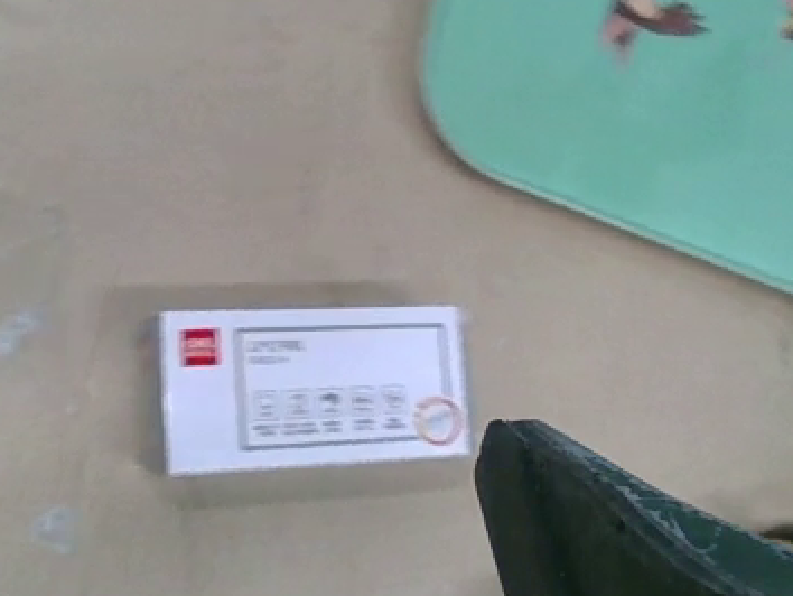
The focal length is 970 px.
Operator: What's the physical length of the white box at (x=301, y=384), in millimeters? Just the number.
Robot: 109
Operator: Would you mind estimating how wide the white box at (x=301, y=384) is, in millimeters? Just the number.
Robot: 53
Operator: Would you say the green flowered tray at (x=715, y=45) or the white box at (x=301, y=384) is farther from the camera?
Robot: green flowered tray
